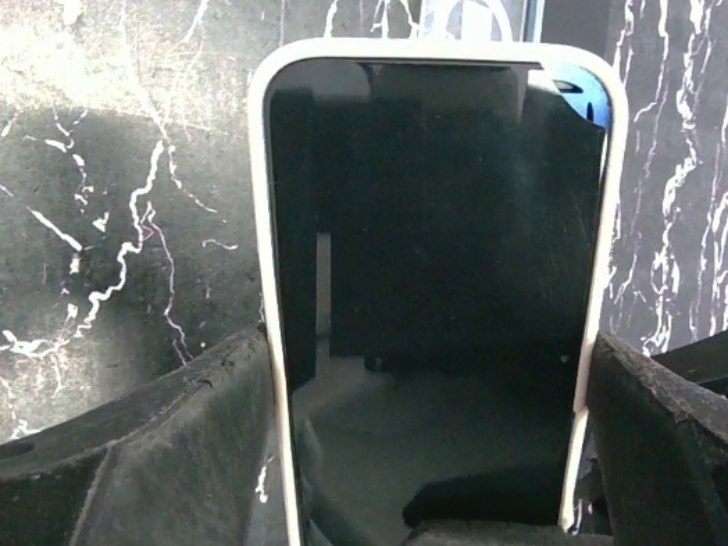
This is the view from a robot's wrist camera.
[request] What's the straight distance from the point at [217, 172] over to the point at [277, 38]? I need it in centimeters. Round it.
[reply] 6
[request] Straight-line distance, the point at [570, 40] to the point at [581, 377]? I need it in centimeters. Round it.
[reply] 26
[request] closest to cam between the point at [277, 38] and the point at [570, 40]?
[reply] point at [277, 38]
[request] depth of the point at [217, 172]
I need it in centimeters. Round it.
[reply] 22
